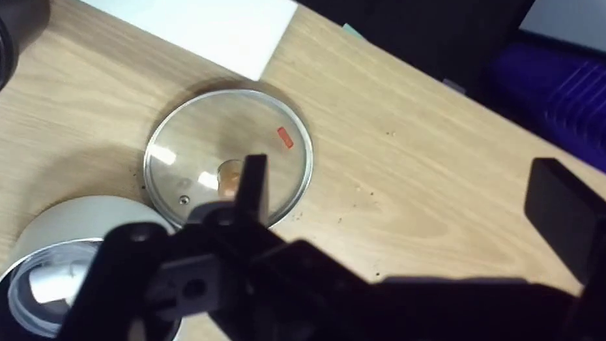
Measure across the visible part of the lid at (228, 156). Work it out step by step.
Real size ≈ 17.0 cm
Edges: (144, 158), (312, 156)
Apparent size = √((312 − 144)² + (158 − 156)²) = 168 px
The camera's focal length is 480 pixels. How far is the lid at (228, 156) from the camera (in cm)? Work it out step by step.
Distance from the camera = focal length × real size / apparent size = 480 × 17.0 / 168 = 48.6 cm
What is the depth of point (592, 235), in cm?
12.5
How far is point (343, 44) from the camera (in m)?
0.48
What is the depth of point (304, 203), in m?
0.54
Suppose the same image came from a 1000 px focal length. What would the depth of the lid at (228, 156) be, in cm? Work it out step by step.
Distance from the camera = focal length × real size / apparent size = 1000 × 17.0 / 168 = 101.2 cm
